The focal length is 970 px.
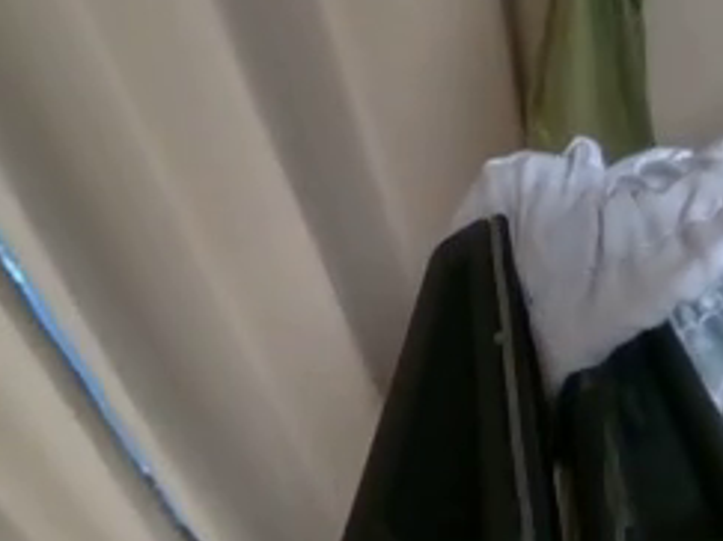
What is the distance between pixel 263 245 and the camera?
31.12 inches

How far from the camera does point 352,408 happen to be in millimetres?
952

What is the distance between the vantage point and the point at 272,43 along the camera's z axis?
26.82 inches

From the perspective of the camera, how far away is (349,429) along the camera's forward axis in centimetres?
96.9
